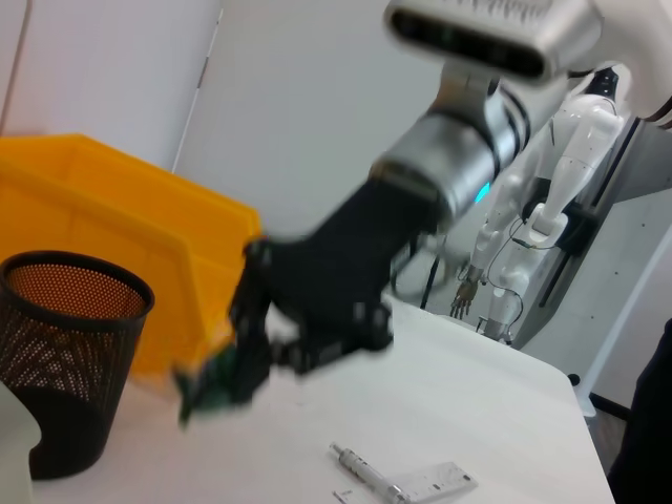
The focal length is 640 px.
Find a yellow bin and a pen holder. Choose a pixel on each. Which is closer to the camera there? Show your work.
Yellow bin: pixel (127, 242), depth ≈ 44.9 cm
Pen holder: pixel (68, 358), depth ≈ 33.5 cm
Comparison: 33.5 < 44.9
Closer to the camera: pen holder
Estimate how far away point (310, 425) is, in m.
0.506
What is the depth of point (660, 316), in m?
2.812
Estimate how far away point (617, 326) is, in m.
2.075
